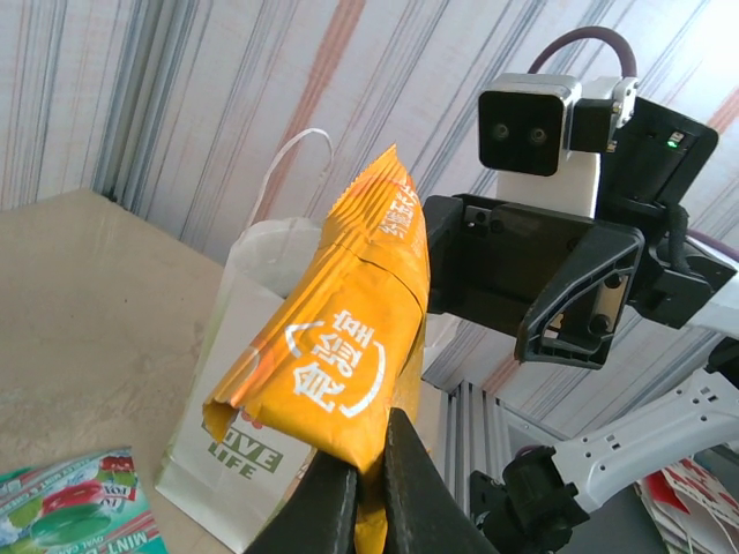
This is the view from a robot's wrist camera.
Q1. is pixel (209, 510) behind pixel (341, 484) depth-wise
1) Yes
2) No
A1. 1

Q2. how far pixel (637, 334) from pixel (341, 484)
1) 1580 mm
2) 434 mm
3) 3013 mm
4) 828 mm
A2. 4

Q3. How far is pixel (89, 25) from where the picture was taken?
1) 907 mm
2) 593 mm
3) 388 mm
4) 1386 mm
A3. 2

Q4. I need the actual distance from pixel (345, 283) to pixel (304, 306), not the on-screen one.
1) 54 mm
2) 27 mm
3) 14 mm
A4. 3

Q5. Is pixel (345, 283) out past 200 mm from the camera?
1) Yes
2) No
A5. 2

Q6. Pixel (200, 465) to pixel (89, 25), how far?
1) 582 mm
2) 1213 mm
A6. 1

Q7. Please report the distance between the lens and pixel (304, 306).
1) 90 mm
2) 41 mm
A7. 1

Q8. delta depth pixel (637, 334) vs pixel (200, 465)?
1) 35 mm
2) 75 mm
3) 355 mm
4) 164 mm
A8. 3

